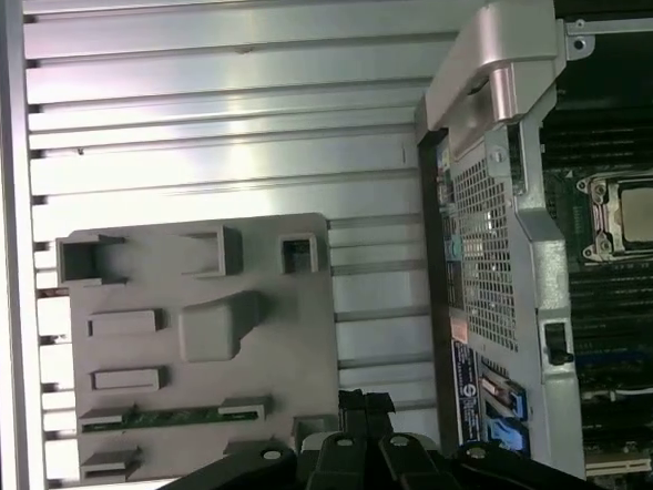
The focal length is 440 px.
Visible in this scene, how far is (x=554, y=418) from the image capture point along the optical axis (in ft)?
0.664

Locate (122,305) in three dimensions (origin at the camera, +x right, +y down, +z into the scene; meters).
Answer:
(-0.169, 0.050, 0.366)

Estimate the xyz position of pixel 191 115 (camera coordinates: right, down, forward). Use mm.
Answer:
(-116, -111, 380)

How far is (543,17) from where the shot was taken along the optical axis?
0.209 metres

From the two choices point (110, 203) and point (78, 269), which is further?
point (110, 203)

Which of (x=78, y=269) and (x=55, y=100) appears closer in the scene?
(x=78, y=269)

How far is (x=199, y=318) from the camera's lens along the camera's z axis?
0.229m

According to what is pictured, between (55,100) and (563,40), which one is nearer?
(563,40)

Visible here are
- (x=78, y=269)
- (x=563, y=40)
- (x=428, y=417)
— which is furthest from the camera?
(x=428, y=417)

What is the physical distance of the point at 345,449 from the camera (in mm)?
107

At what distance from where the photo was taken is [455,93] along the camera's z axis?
0.844 feet

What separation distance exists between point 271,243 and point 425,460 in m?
0.280

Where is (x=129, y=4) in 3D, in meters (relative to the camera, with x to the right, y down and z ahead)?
(-0.172, -0.210, 0.383)

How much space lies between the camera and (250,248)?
14.57 inches

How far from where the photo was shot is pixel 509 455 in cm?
10.6

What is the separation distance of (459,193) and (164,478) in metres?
0.324

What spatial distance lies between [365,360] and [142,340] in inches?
7.32

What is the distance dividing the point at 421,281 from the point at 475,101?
0.551ft

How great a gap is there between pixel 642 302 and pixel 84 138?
490 mm

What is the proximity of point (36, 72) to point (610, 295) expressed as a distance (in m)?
0.522

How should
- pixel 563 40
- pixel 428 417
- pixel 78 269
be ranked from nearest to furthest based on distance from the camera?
1. pixel 563 40
2. pixel 78 269
3. pixel 428 417

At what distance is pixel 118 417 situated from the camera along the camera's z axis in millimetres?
342

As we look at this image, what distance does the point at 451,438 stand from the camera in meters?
0.352
